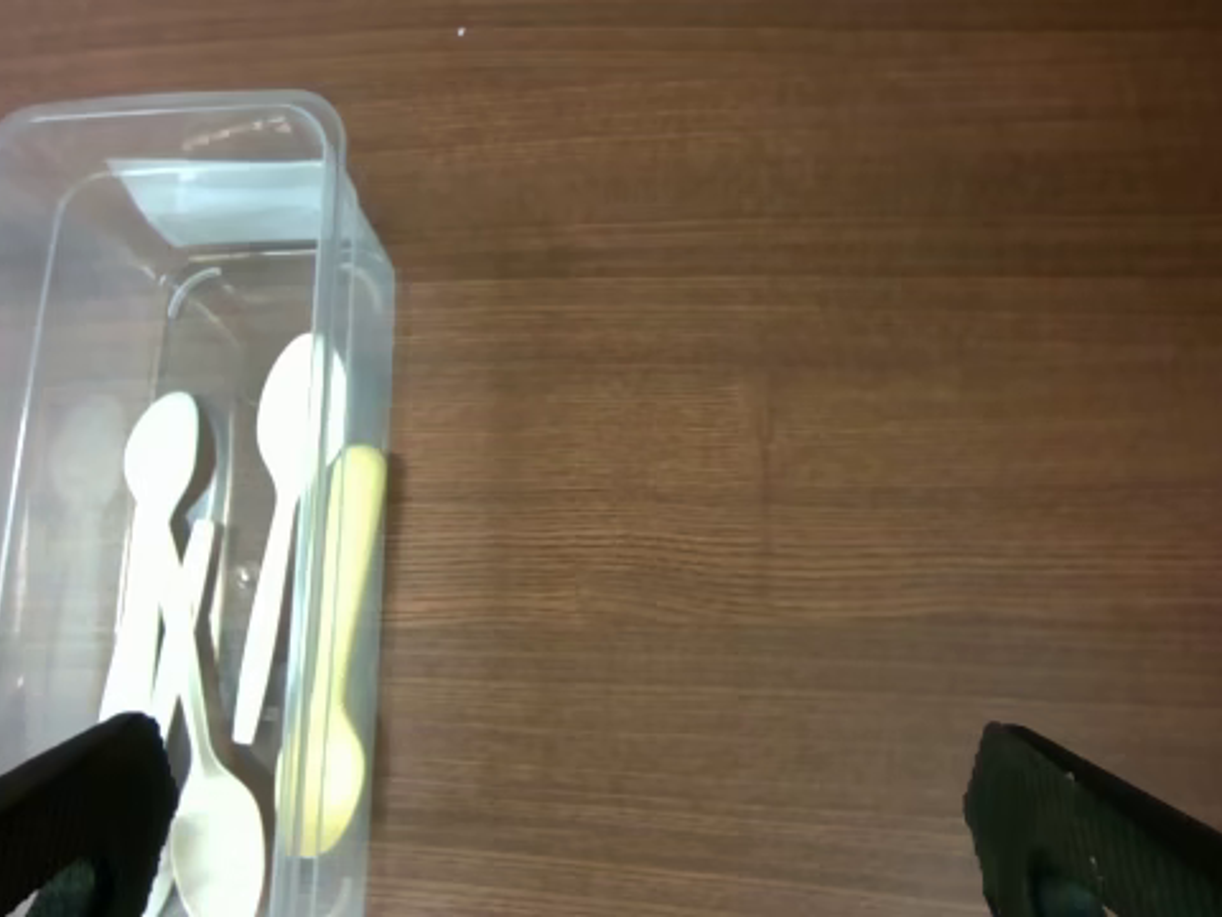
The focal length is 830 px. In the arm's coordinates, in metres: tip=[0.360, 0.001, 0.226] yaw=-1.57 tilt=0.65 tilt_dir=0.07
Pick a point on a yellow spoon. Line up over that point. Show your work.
Yellow spoon: pixel (329, 750)
Spot straight below the gripper: (604, 678)
Gap right in the picture ≈ -0.105 m
Gap up in the picture ≈ -0.027 m
Picture right, in the arm's axes = (cos(yaw), sin(yaw)) = (cos(-1.57), sin(-1.57)) = (0.001, -1.000)
Picture up, in the arm's axes = (-sin(yaw), cos(yaw)) = (1.000, 0.001)
Move = gap right · picture right + gap up · picture up = -0.105 · (0.001, -1.000) + (-0.027) · (1.000, 0.001) = (-0.027, 0.105) m
New position = tip + move = (0.360, 0.001) + (-0.027, 0.105) = (0.333, 0.106) m
Distance to move = √((-0.027)² + 0.105²) = 0.108 m
Already lined up (within 0.02 m)? 0.108 ≥ 0.02, so no
